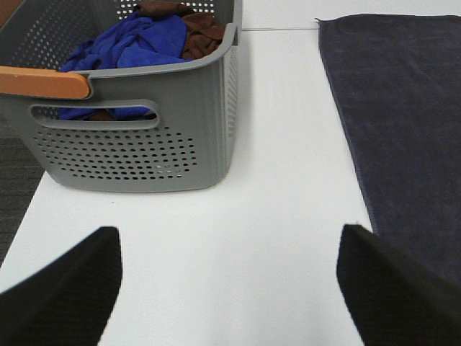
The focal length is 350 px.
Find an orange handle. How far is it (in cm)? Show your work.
Position in the image: (18, 81)
Edges: (43, 97), (46, 69)
Apparent span = sqrt((46 - 43)^2 + (97 - 69)^2) = 28 px
True span ≈ 2.5 cm
Distance from the camera = focal length * true span / apparent span = 350 * 2.5 / 28 = 31.2 cm
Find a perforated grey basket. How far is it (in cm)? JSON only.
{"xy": [180, 151], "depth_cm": 37.9}
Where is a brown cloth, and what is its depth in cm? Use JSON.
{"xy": [205, 35], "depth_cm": 58.7}
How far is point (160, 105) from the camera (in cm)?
32.6
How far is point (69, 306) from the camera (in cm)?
8.4
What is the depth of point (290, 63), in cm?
61.6
